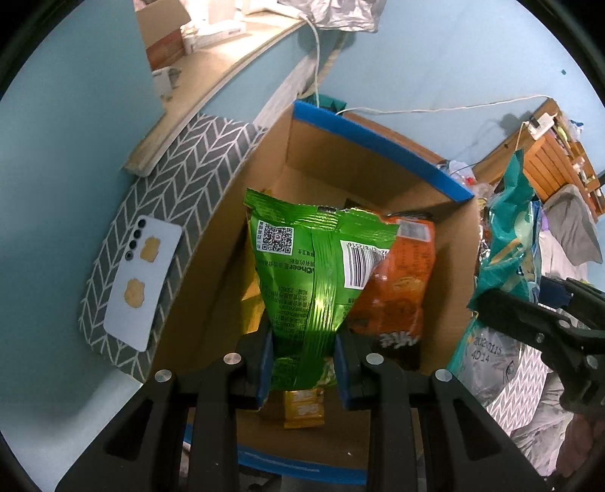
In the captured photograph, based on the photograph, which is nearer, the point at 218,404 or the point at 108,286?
the point at 218,404

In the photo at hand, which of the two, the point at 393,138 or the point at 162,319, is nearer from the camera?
the point at 162,319

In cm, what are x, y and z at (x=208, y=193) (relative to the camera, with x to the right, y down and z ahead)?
(-11.5, -7.6, 26.5)

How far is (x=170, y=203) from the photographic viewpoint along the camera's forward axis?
10.00 inches

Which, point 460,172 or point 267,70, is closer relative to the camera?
point 267,70

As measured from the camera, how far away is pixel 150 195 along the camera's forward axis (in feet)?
0.827

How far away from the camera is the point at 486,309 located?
87mm

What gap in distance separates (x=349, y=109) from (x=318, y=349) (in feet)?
4.522

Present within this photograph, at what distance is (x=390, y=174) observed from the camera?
23.2cm

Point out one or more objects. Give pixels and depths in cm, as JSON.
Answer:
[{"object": "yellow pack", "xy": [302, 409], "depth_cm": 19.0}, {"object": "green snack bag", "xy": [321, 273], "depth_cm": 9.8}, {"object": "orange bag", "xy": [400, 280], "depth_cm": 17.7}, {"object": "white phone", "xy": [144, 280], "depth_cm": 22.0}, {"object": "chevron cloth", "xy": [182, 182], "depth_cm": 26.4}]

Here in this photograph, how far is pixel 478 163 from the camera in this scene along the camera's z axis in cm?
107.3

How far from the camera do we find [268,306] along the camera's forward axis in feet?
0.318

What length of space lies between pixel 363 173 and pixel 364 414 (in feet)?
0.921

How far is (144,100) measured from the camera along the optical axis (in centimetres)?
19.7

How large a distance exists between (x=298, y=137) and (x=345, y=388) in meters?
0.236

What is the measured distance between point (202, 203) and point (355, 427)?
1.044 ft

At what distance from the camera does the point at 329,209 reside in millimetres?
105

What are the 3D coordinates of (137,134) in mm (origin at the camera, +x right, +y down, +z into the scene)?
(-215, -159, 220)
